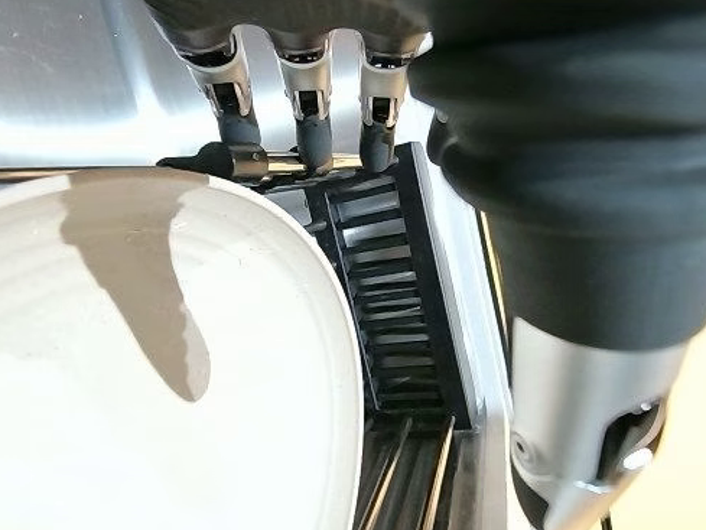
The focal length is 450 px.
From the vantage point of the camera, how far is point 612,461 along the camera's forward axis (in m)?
0.083

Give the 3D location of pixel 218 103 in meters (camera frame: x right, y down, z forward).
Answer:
(-0.042, -0.051, 0.139)

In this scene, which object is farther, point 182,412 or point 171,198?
point 182,412

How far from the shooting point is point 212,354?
6.55 inches

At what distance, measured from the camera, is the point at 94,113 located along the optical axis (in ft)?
0.631

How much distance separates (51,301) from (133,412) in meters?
0.053

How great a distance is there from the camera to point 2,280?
9.7 centimetres

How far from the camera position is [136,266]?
12.8 centimetres

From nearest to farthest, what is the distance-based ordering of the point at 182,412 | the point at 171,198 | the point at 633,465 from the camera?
the point at 633,465
the point at 171,198
the point at 182,412

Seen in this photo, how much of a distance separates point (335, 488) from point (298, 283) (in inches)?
4.18

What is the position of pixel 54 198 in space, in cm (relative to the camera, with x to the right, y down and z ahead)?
(-6.4, -1.4, 9.5)

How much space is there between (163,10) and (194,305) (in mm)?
96

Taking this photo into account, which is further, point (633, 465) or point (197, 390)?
point (197, 390)

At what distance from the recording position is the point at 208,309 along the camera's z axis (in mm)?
160

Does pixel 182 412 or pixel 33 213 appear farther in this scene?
pixel 182 412

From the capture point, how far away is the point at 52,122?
0.589 feet

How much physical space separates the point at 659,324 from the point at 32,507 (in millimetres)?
146

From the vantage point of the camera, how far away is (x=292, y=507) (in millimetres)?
200

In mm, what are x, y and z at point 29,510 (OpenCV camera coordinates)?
(-84, 63, 115)

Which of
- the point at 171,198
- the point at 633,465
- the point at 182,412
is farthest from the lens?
the point at 182,412

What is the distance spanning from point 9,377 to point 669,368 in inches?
5.30

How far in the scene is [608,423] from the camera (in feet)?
0.250
